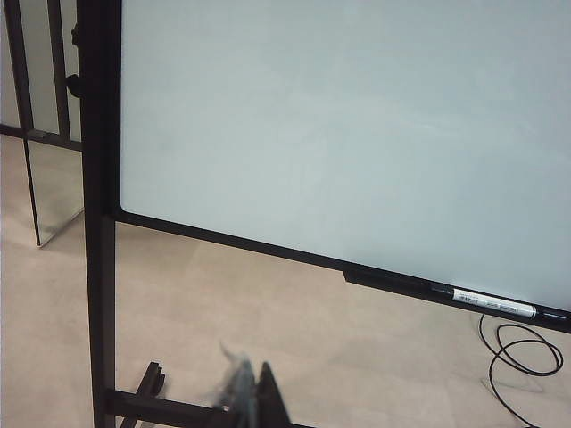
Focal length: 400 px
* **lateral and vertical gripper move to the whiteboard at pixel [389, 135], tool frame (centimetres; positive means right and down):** (+10.8, +5.6)
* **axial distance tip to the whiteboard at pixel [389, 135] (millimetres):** 355
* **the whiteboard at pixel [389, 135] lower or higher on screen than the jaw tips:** higher
